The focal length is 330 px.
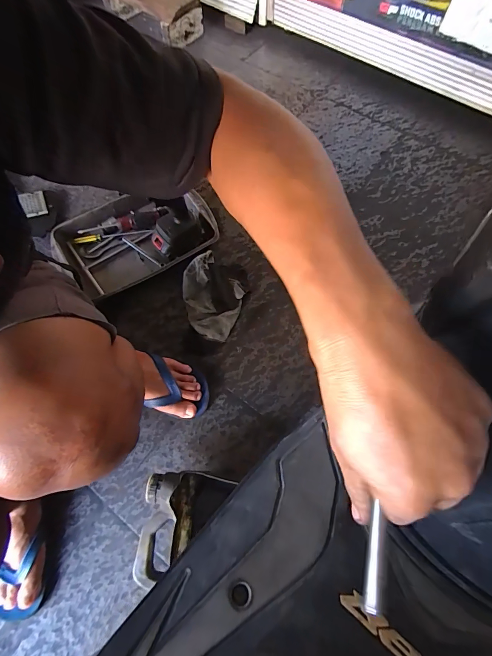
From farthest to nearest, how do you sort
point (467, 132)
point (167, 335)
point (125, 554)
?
point (467, 132) > point (167, 335) > point (125, 554)

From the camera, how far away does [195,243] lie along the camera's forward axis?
74.5cm

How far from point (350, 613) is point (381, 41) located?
4.158 feet

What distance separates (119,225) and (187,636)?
77.2 cm

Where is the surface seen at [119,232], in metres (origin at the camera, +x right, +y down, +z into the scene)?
(-0.307, -0.231, 0.803)

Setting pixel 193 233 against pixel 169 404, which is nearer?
pixel 169 404

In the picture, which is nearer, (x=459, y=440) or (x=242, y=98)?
(x=459, y=440)

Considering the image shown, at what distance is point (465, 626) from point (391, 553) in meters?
0.078

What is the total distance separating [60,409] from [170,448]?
0.420 metres

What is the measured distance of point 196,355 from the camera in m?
0.695

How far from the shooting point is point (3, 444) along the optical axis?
23.0 centimetres

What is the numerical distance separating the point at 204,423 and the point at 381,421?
51.6 cm

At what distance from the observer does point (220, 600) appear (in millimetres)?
283

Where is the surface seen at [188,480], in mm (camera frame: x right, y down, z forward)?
(-100, 267, 576)

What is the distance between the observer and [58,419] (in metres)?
0.241

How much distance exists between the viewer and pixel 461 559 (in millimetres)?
298

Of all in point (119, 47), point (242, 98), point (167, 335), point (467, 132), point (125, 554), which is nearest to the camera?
point (119, 47)

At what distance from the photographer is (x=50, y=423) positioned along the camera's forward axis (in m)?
0.238

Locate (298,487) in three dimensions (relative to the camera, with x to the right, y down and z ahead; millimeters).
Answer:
(54, 163, 337)

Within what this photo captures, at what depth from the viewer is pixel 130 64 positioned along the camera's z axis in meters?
0.205

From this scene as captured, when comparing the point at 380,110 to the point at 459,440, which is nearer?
the point at 459,440

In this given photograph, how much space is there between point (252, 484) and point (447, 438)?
0.220 meters

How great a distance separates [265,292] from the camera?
2.461 ft
